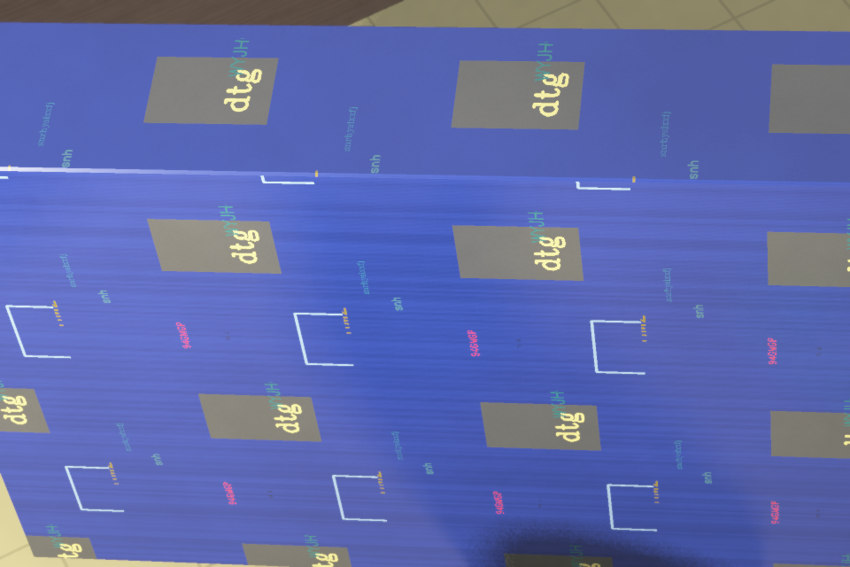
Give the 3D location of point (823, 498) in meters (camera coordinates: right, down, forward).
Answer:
(0.125, 0.067, 0.916)

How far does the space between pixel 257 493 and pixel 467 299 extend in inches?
5.30

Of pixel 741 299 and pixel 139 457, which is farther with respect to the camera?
pixel 139 457

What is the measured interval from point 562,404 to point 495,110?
0.113m

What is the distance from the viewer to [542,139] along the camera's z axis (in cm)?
81.1

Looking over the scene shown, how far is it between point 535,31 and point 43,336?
0.180 meters

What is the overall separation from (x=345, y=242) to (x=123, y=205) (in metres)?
0.064

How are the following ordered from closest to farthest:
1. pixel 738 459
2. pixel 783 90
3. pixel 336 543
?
pixel 783 90
pixel 738 459
pixel 336 543

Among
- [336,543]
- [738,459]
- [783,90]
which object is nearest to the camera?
[783,90]

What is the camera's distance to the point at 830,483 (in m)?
0.909

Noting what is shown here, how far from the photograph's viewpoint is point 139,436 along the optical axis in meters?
0.930

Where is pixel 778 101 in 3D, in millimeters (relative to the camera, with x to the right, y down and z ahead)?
(98, -50, 810)

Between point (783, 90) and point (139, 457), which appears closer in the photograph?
point (783, 90)

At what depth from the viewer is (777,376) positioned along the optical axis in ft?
2.841

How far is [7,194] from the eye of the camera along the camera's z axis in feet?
2.736

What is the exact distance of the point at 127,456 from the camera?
94.0 cm

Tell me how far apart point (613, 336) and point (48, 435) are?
195 millimetres

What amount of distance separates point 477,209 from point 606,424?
0.110 metres

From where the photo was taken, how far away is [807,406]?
876mm

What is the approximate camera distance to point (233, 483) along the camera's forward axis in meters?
0.946

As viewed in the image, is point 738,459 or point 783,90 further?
point 738,459

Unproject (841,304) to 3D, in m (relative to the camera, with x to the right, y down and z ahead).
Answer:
(0.119, 0.006, 0.834)

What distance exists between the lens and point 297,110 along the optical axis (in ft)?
2.711
